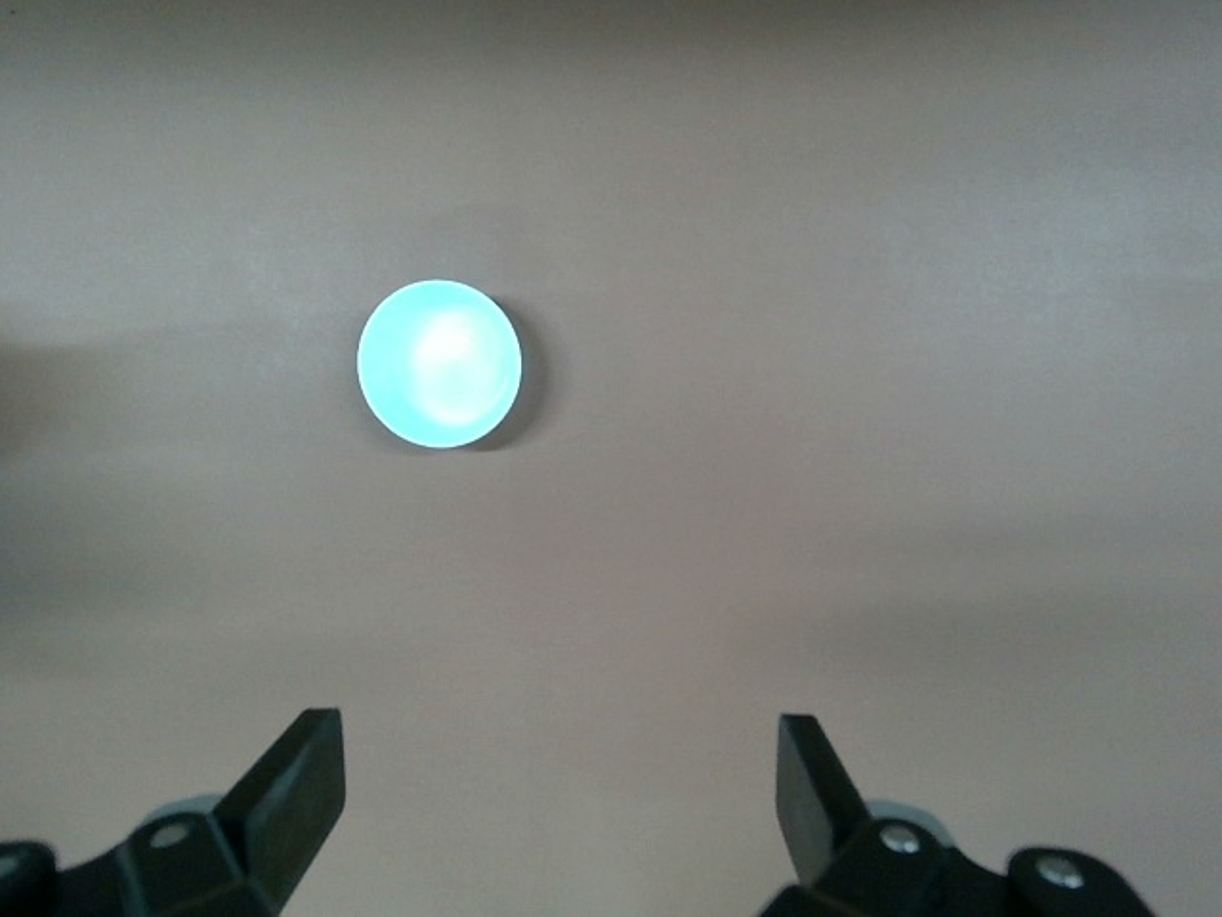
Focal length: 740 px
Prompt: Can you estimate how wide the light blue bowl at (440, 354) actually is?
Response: around 0.118 m

